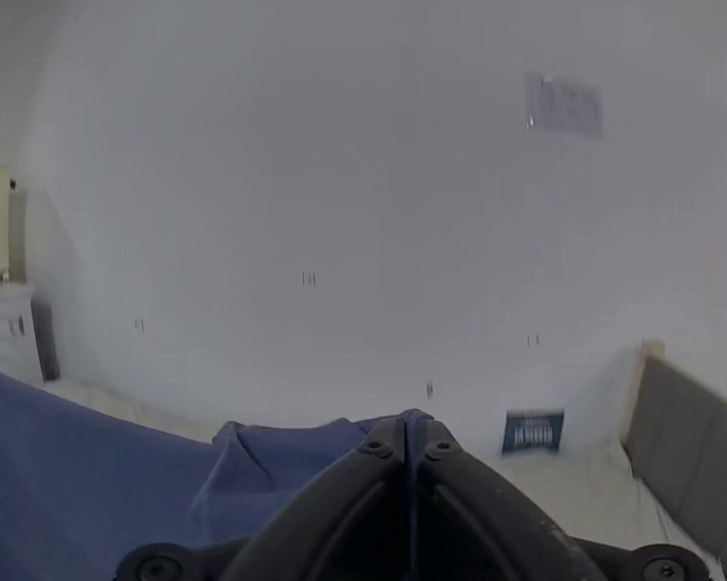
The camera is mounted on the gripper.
<question>How far is the point at (x=580, y=114) from me, looking through this camera, in mm? A rough figure will do. Use a full sentence.</question>
<answer>Along the camera's viewing axis, the point at (x=580, y=114) is 774 millimeters out.</answer>
<question>How far is the point at (x=417, y=145) from me, looking through this camera, in mm? A rough figure will do. Use a full sentence.</question>
<answer>Along the camera's viewing axis, the point at (x=417, y=145) is 870 millimeters out.</answer>
<question>How far is the point at (x=661, y=420) from me, looking through this camera, in mm? A rough figure will do. Use a full sentence.</question>
<answer>Along the camera's viewing axis, the point at (x=661, y=420) is 615 millimeters out.</answer>
<question>How far is the point at (x=307, y=348) from me, looking through this camera, in mm? A rough figure will do. Use a full sentence.</question>
<answer>Along the camera's viewing axis, the point at (x=307, y=348) is 1001 millimeters out.</answer>
<question>How far is the point at (x=181, y=397) from me, looking through this camera, in mm? A rough figure will do. Use a full sentence.</question>
<answer>Along the camera's viewing axis, the point at (x=181, y=397) is 1111 millimeters out.</answer>
<question>How far is the point at (x=368, y=401) from me, looking through this camera, in mm? A rough figure will do. Use a full sentence.</question>
<answer>Along the camera's viewing axis, the point at (x=368, y=401) is 993 millimeters out.</answer>
<question>please estimate depth for the point at (x=551, y=53)
(Unit: mm) A rough figure will do. Use a full sentence.</question>
<answer>As far as I can tell, the point at (x=551, y=53) is 758 millimeters from the camera.</answer>
<question>Please determine how far apart the point at (x=580, y=114) and the point at (x=368, y=401) are. (Unit: mm) A rough figure will do. Use a full sentence.</question>
<answer>Between the point at (x=580, y=114) and the point at (x=368, y=401), the distance is 1006 millimeters.</answer>
